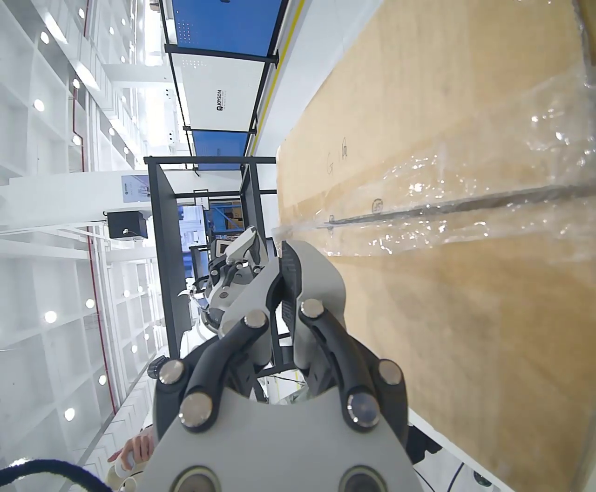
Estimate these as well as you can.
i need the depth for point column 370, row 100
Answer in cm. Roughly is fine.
14 centimeters.
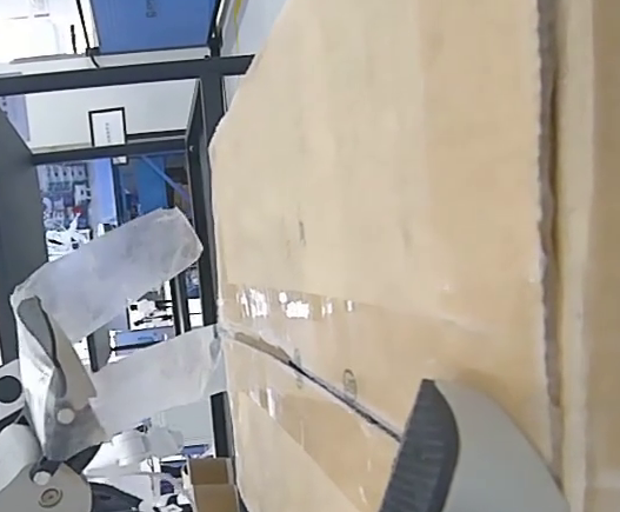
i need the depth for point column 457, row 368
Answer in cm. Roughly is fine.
12 centimeters.
